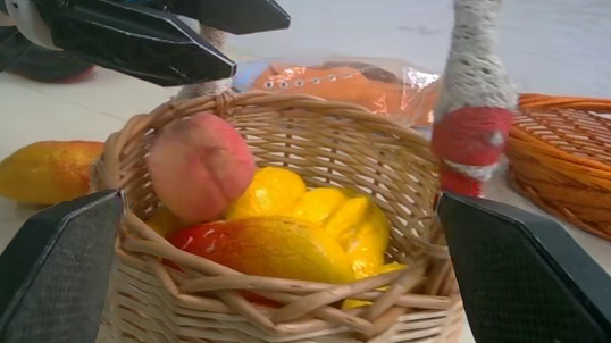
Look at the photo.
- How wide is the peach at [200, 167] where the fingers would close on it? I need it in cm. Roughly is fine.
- 6 cm
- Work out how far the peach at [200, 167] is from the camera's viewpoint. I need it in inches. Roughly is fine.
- 10 in
